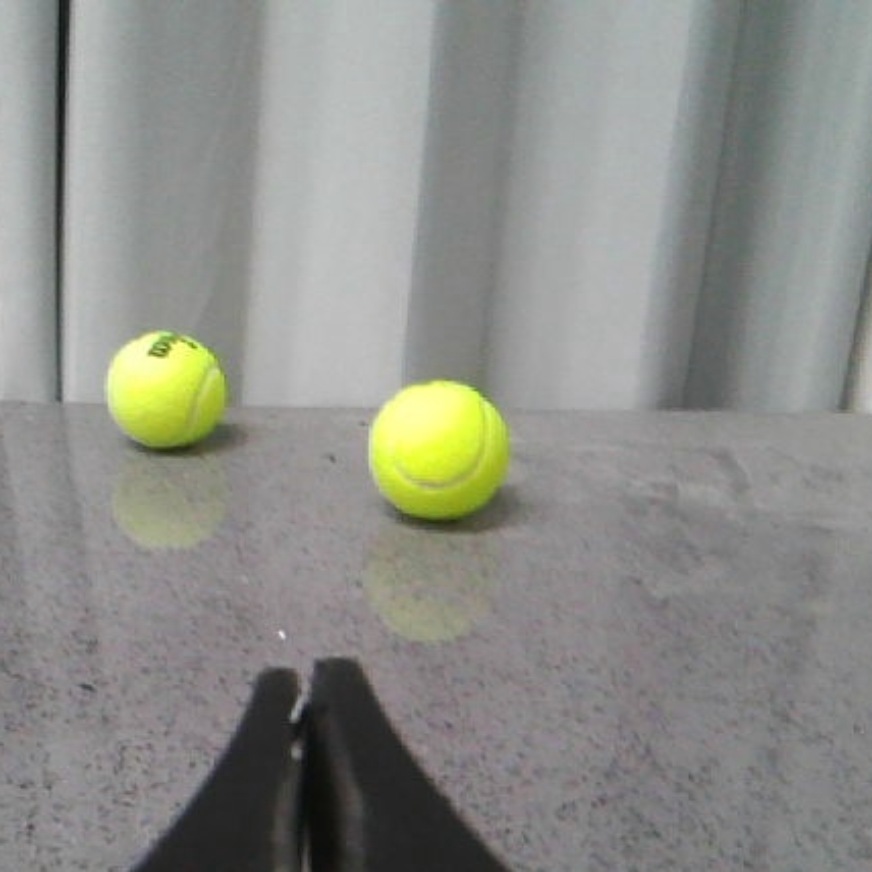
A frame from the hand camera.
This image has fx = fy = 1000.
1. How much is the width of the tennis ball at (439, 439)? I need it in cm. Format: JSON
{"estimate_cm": 6.2}
